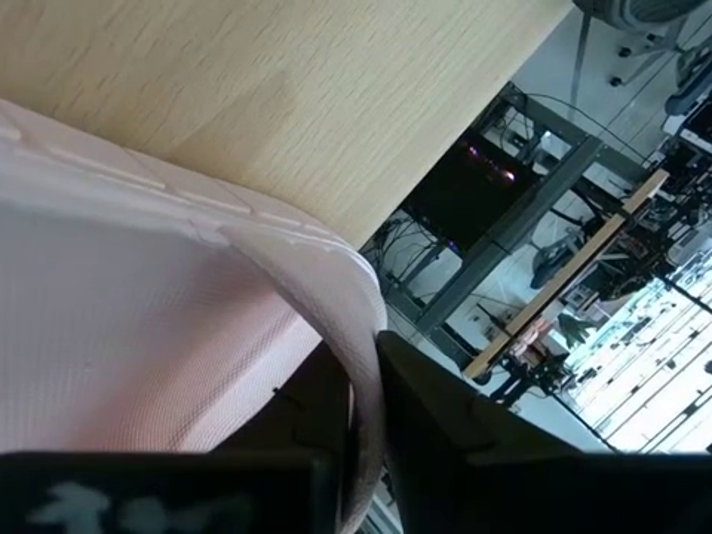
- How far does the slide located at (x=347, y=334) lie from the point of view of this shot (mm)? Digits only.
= 90
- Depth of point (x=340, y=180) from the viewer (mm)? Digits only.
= 155
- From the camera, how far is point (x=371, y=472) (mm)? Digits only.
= 86
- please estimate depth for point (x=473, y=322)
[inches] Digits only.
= 103.4
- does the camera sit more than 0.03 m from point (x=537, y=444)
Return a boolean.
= True
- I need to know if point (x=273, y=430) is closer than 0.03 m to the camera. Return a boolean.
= False
